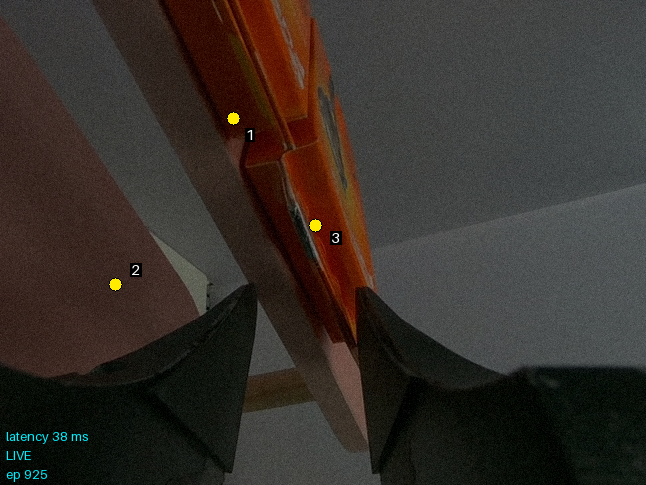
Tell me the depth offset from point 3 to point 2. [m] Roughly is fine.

About 0.16 m

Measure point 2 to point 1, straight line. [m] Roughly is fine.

About 0.23 m

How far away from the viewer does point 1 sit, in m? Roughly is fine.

About 0.12 m

